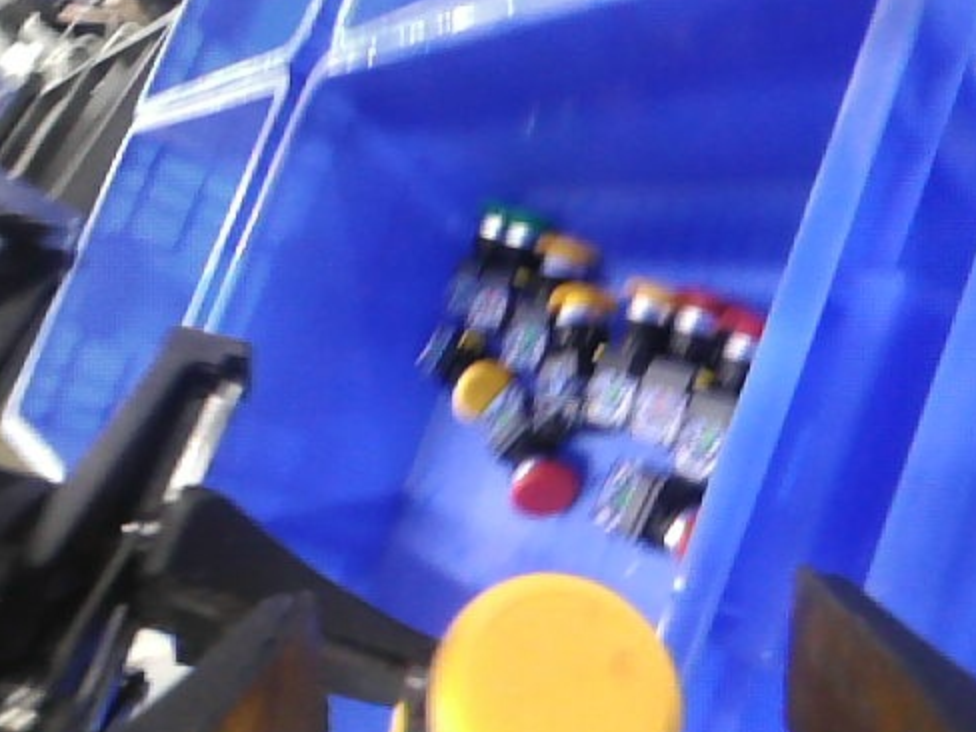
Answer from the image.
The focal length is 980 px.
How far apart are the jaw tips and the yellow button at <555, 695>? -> 4 millimetres, roughly.
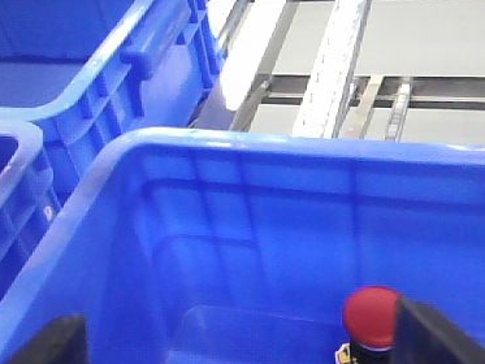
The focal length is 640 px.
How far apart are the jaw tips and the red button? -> 245 millimetres, roughly.
